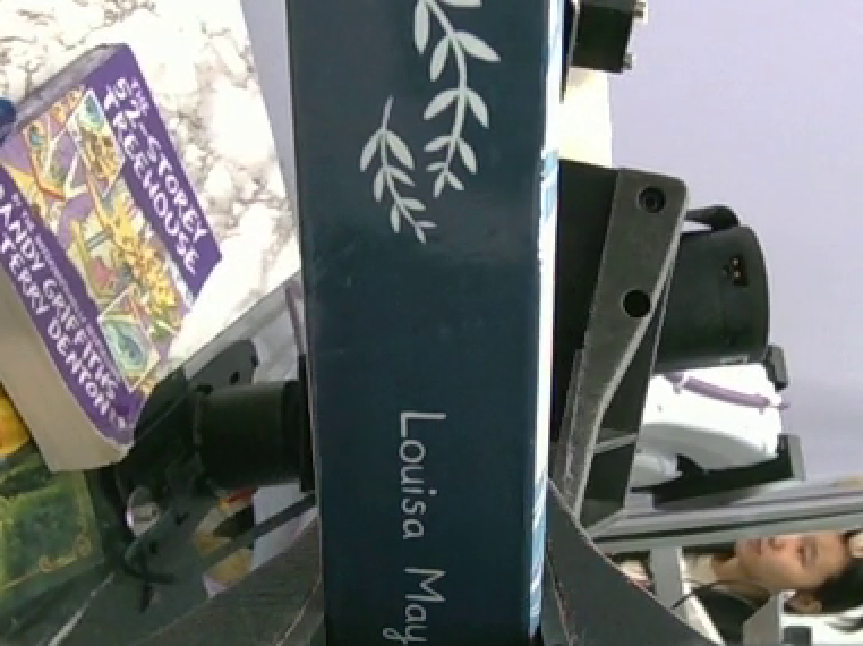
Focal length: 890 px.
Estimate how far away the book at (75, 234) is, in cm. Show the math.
True size ≈ 13.3 cm
Edge pixels: (12, 118), (156, 381)
Apparent size = √((156 − 12)² + (381 − 118)²) = 300 px
Depth = focal length × true size ÷ apparent size = 890 × 13.3 ÷ 300 = 39.5 cm
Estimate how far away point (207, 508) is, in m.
0.522
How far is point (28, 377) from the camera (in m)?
0.354
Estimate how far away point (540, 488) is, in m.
0.085
